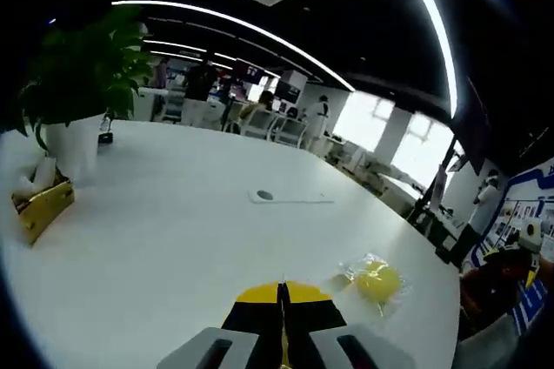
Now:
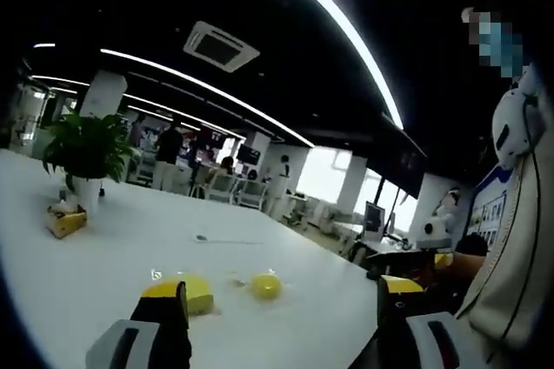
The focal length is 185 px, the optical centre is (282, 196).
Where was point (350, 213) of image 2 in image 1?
[388, 165]
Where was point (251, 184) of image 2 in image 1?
[290, 123]
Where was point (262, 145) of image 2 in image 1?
[299, 84]
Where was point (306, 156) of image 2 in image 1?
[346, 99]
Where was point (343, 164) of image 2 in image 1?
[384, 114]
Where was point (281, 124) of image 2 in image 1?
[321, 63]
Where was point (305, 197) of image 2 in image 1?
[343, 141]
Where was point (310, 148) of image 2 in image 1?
[351, 92]
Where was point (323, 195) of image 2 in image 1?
[361, 142]
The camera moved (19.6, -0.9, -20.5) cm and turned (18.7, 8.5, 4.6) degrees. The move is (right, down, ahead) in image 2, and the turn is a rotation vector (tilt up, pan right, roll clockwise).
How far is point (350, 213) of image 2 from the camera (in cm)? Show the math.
In image 1: (388, 165)
Lens distortion: too large to triangulate
Depth: about 502.4 cm
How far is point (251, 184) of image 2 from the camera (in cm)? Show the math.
In image 1: (290, 123)
Lens distortion: small
With the camera's turn undone = (290, 123) rotated by (-18.7, -8.5, -4.6) degrees = (259, 187)
Shift in x = 259 - 251 = 8 px, too small to triangulate
Depth: about 350.2 cm
